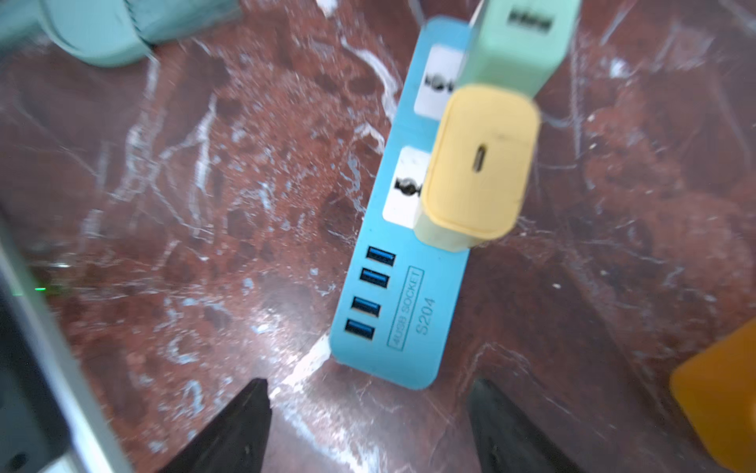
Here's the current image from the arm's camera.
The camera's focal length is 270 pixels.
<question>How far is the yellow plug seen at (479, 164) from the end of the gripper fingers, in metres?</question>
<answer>0.080</answer>
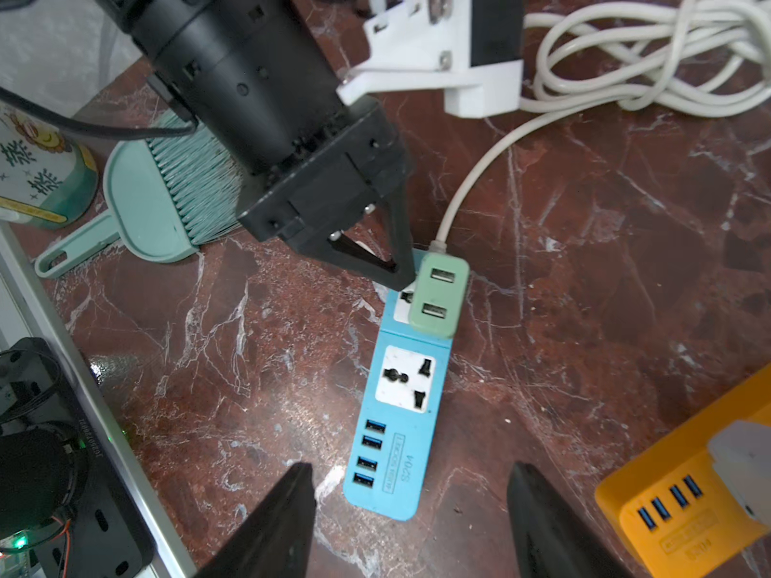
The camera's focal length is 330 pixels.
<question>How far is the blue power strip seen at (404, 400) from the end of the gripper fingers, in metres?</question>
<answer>0.115</answer>
